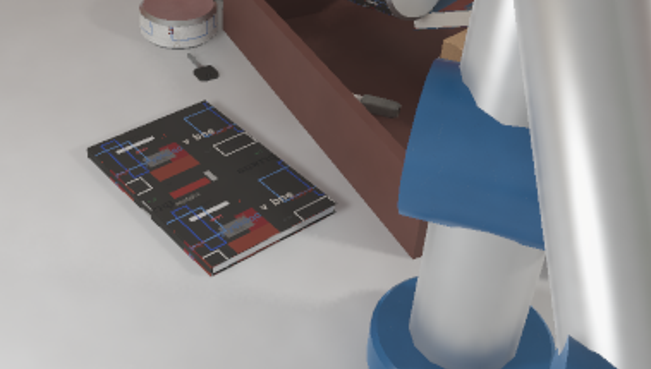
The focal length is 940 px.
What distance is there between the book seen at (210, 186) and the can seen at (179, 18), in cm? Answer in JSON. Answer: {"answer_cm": 25.5}
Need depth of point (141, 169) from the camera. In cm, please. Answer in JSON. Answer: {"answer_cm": 81.9}
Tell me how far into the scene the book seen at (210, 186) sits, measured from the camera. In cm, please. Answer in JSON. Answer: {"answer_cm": 80.8}
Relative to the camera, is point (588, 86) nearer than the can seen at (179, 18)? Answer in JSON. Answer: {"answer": true}
